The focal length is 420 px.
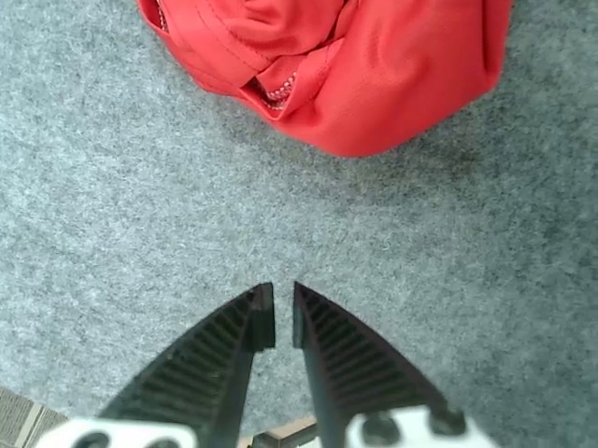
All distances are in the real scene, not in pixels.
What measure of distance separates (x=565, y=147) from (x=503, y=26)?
92 mm

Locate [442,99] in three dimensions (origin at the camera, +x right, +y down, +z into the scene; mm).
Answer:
(53, -46, 155)

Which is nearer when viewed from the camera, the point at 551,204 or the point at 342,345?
the point at 342,345

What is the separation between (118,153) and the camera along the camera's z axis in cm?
21.0

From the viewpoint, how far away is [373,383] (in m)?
0.091

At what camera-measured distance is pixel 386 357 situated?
0.324 ft

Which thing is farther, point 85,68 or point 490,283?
point 490,283

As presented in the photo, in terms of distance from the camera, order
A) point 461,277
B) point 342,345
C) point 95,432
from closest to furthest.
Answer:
point 95,432 < point 342,345 < point 461,277

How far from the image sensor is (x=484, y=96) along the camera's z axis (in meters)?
0.198

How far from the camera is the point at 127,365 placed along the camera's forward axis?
242mm

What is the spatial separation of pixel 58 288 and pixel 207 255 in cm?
8.5

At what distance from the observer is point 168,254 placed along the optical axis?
223 mm

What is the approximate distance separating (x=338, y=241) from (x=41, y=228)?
155mm

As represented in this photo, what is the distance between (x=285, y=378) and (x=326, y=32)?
17.8 centimetres

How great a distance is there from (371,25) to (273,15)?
36 mm

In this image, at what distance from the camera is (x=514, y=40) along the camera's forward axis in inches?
7.50

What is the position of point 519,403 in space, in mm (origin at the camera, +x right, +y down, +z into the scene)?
(126, 101, 239)

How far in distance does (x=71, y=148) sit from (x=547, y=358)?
10.77 inches

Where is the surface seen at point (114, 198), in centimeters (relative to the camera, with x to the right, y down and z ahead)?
(-9.4, -1.4, 21.6)

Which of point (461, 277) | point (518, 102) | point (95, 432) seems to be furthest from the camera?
point (461, 277)

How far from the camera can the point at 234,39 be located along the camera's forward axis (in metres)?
0.160

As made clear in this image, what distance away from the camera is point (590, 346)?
0.752 feet

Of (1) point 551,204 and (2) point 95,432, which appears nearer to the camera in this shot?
(2) point 95,432
